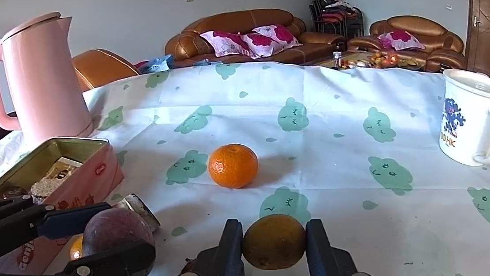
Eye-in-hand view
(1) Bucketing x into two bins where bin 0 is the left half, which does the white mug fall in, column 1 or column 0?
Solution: Column 1.
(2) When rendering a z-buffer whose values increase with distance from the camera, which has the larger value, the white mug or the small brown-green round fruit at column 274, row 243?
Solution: The white mug.
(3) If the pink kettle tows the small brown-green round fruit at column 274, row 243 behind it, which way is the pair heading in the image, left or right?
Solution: Left.
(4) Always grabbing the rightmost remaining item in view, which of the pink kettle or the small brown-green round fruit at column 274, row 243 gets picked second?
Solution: The pink kettle.
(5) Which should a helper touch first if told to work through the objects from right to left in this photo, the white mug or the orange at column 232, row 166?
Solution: The white mug.
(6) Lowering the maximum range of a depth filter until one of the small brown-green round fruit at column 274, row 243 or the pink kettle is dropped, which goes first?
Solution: The pink kettle.
